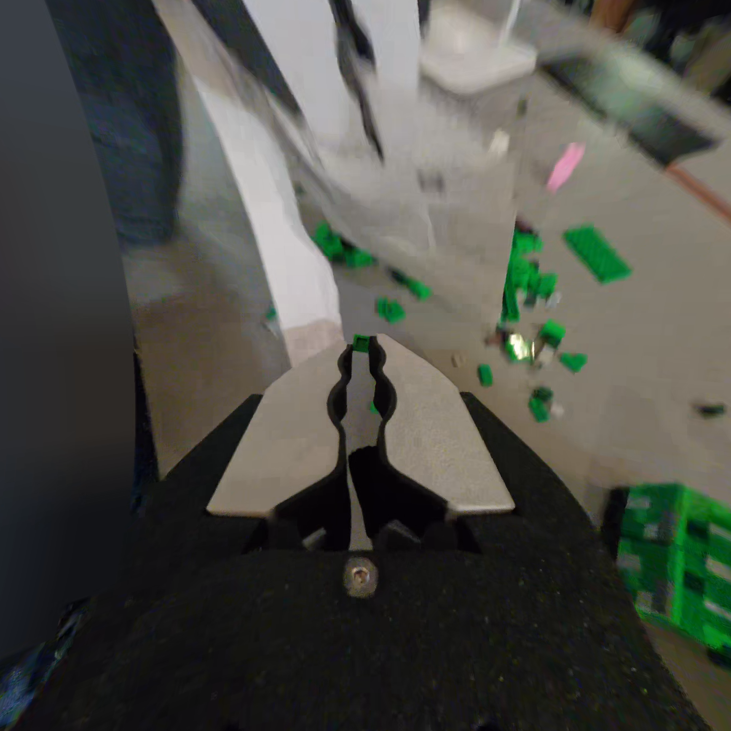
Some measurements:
depth of the small green brick at (361, 342) relative to pixel (189, 479), how much more
Give it in inches.
3.3 inches
the depth at pixel (331, 125) (inches)?
5.3 inches
What's the spatial distance between the small green brick at (361, 342) and pixel (300, 378) (inches)?
2.3 inches
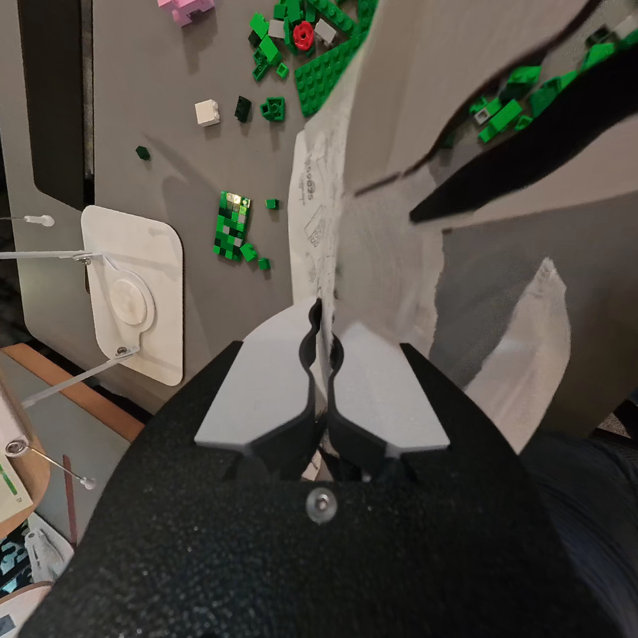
depth of the grey table at (172, 138) relative to pixel (338, 373), how much more
Give it in inches.
7.7 inches
the depth at pixel (57, 180) (inches)?
13.9 inches
What's the spatial distance between the torn white paper strip at (517, 345) and the white printed paper bag at (379, 262) (inches)?
3.2 inches
